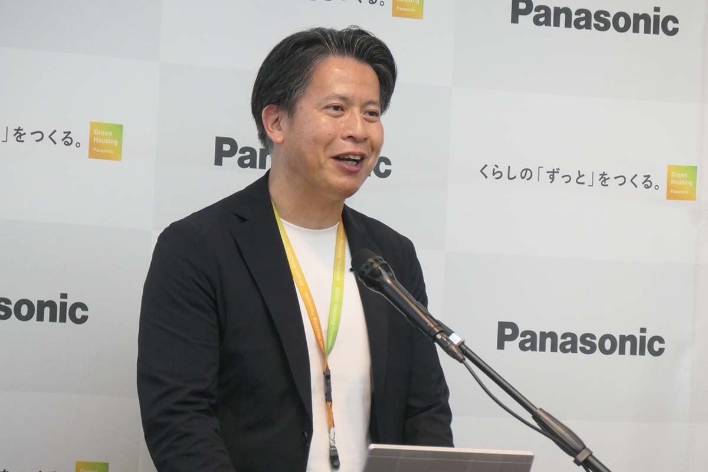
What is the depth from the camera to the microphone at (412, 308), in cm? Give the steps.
Edges: (357, 253), (461, 362)
Real span parallel to the image plane ~ 20.9 cm
Span in the image = sqrt((461 - 357)**2 + (362 - 253)**2) = 151 px
Focal length ~ 5960 px
Distance = focal length * real span / span in the image = 5960 * 20.9 / 151 = 824.9 cm
